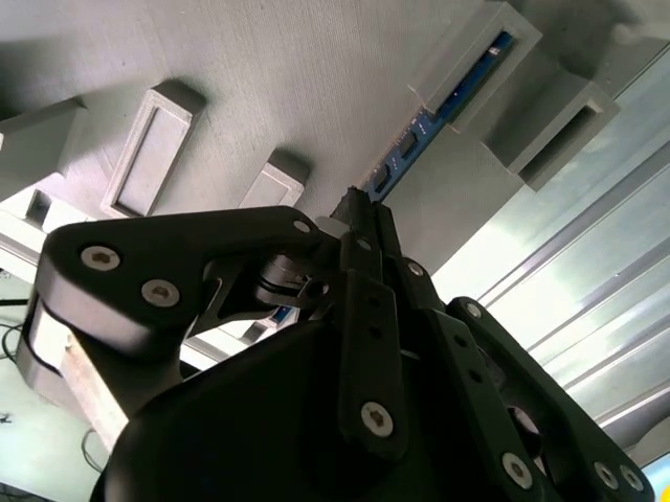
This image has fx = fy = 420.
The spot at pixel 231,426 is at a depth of 6 cm.
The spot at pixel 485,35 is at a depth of 12 cm.
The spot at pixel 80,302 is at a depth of 7 cm.
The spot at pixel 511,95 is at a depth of 15 cm.
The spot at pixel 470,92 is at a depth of 13 cm.
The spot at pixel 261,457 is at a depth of 6 cm.
